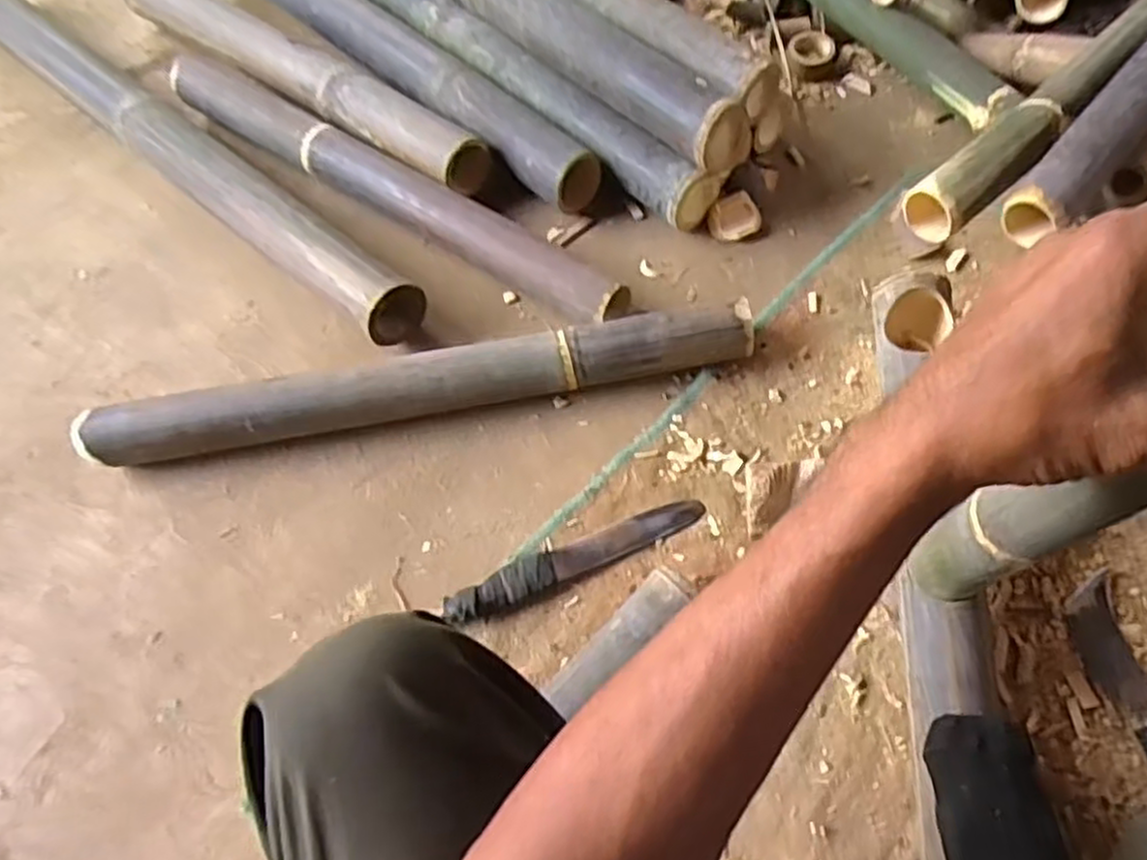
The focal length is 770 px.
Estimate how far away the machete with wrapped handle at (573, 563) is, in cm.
73.2
